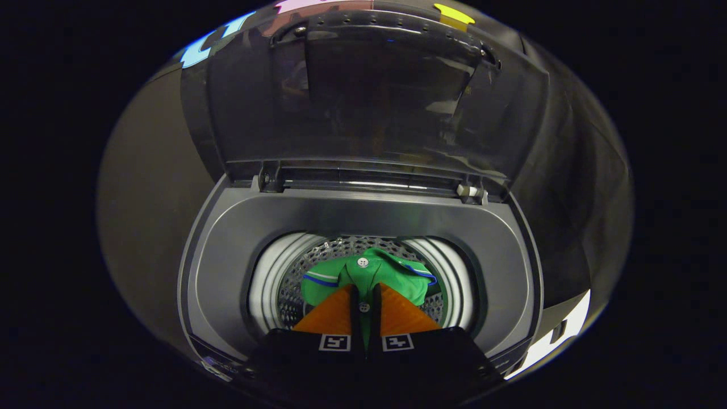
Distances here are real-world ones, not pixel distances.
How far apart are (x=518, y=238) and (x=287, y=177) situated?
0.278 meters

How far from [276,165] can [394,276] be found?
16.9 centimetres

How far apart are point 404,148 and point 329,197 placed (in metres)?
0.091

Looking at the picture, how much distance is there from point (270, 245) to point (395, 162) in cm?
18.9

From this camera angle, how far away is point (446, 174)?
0.635 feet

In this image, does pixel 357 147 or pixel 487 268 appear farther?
pixel 487 268

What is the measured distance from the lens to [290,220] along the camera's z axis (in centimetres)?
19.8

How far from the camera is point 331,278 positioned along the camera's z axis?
0.144 m

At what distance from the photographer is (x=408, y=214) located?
19.6 cm

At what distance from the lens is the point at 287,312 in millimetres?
169

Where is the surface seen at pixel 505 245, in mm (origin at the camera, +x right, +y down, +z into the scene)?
(165, 45, 176)

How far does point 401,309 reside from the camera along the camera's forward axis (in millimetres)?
91

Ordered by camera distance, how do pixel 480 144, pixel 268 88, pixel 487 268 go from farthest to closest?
1. pixel 487 268
2. pixel 480 144
3. pixel 268 88

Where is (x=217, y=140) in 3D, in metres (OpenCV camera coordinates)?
(-0.168, -0.092, 0.141)

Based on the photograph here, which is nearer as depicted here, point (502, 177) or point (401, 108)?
point (401, 108)

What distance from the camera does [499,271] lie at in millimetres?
173

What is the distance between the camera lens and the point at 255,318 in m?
0.151
